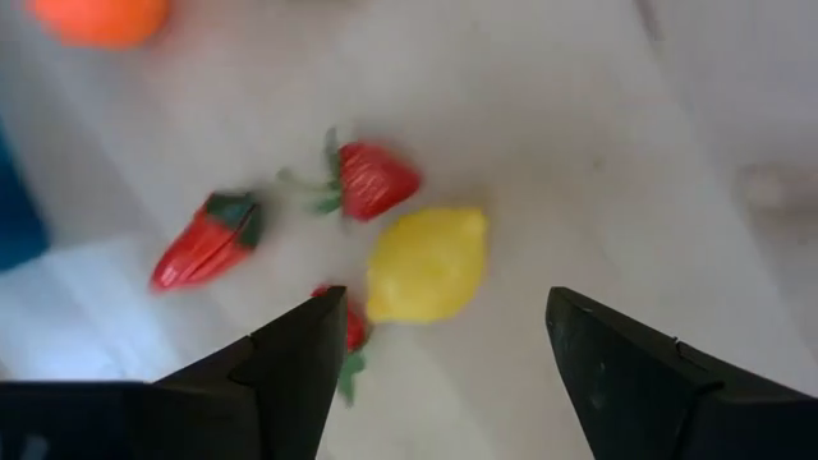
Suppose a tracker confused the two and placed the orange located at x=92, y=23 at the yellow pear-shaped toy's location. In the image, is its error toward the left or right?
right
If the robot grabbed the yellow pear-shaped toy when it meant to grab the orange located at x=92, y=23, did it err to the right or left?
right
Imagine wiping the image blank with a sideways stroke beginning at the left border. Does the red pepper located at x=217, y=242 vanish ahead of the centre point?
yes
